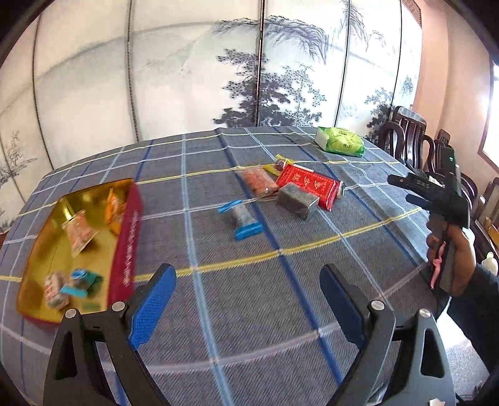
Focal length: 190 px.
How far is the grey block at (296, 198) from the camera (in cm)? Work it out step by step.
Physical span ≈ 4.1 cm
Endpoints: (290, 212), (302, 189)
Span in pixels = √((302 − 290)² + (212 − 189)²) = 26 px
Distance from the camera = focal length × physical span / span in pixels = 190 × 4.1 / 26 = 30.0 cm
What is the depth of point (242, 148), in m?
0.476
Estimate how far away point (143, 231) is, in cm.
25.3
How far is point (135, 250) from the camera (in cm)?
22.1
